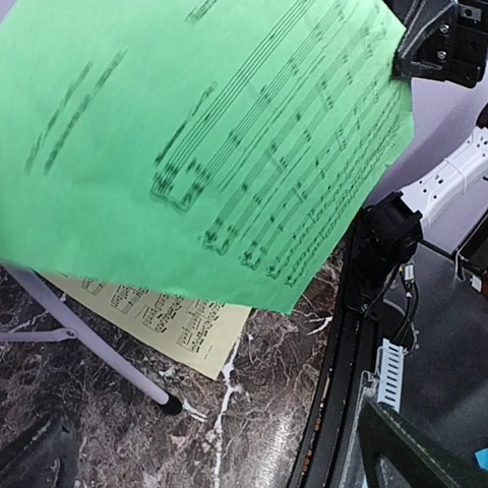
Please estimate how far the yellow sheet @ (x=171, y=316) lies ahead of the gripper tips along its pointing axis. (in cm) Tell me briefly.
About 28.9 cm, forward only.

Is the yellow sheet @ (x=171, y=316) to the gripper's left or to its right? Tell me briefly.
Left!

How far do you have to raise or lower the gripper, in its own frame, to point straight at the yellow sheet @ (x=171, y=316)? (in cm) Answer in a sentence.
Go 16.6 cm down.

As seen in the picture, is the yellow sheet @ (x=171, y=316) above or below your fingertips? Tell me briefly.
The yellow sheet @ (x=171, y=316) appears above the fingertips in the picture.

